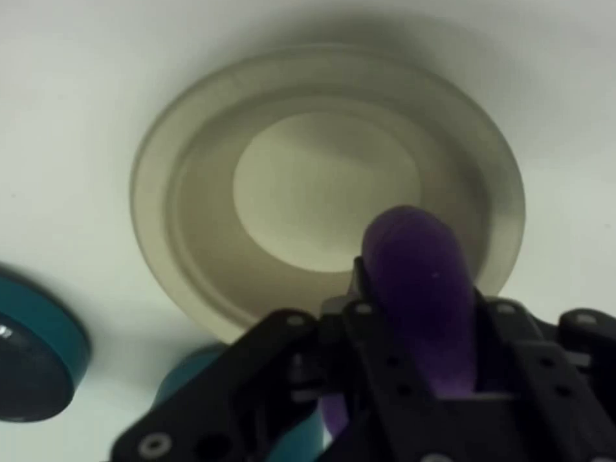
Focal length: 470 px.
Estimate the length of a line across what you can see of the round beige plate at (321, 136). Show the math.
Real size ≈ 14.6 cm
Edges: (133, 217), (509, 150)
Apparent size = √((509 − 133)² + (217 − 150)²) = 382 px
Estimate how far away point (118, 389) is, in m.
0.33
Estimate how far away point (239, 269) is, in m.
0.23
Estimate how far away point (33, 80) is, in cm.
20.4
